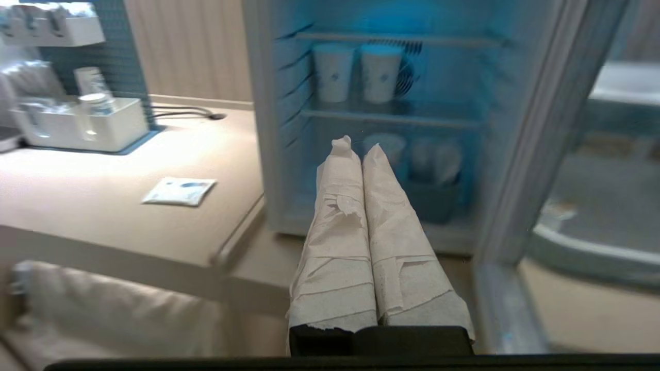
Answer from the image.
The spot at [543, 182] sits 0.377 m from the camera.
The camera depth at the spot at [530, 155] is 0.366 m.
Between the spot at [323, 47] and the spot at [117, 16], the one closer to the camera is the spot at [323, 47].
The camera is separated from the spot at [233, 157] by 0.859 m.
The range from the camera to the spot at [173, 54] is 1.126 m.
From where the picture was taken, the spot at [436, 28] is about 0.571 m away.
